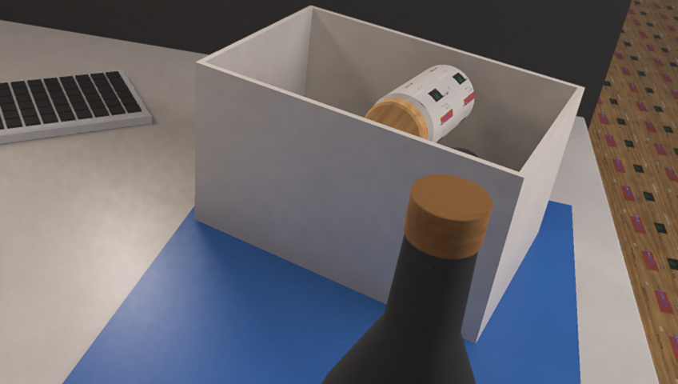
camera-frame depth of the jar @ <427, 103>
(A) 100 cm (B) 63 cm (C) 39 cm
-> B
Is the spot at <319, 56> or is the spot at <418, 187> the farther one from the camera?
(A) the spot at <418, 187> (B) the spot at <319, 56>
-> B
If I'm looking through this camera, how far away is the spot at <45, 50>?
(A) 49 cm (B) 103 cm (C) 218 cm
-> B
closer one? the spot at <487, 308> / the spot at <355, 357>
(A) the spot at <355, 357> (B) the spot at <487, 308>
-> A
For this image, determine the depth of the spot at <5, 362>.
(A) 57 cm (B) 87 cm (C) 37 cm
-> A
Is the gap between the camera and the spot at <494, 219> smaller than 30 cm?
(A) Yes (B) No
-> B
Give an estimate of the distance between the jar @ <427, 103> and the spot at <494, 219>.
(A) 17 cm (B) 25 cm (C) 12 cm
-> C
